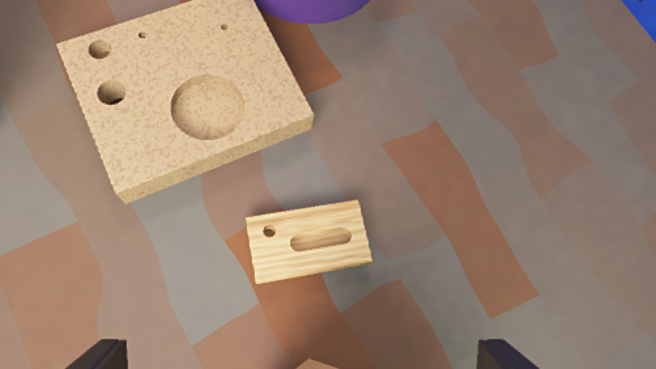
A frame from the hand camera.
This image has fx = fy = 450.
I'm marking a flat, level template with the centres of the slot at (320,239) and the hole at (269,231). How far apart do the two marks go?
Roughly 27 millimetres

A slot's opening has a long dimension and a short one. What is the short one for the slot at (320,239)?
Roughly 9 millimetres

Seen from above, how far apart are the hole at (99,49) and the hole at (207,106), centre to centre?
Roughly 68 millimetres

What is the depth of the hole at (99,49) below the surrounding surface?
Roughly 10 millimetres

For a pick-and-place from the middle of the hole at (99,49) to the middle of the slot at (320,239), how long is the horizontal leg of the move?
Roughly 159 millimetres

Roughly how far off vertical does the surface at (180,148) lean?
Roughly 90 degrees

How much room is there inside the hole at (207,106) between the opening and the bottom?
Roughly 8 millimetres

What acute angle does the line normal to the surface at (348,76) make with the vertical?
Roughly 0 degrees

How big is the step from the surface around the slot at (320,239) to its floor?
Roughly 8 millimetres

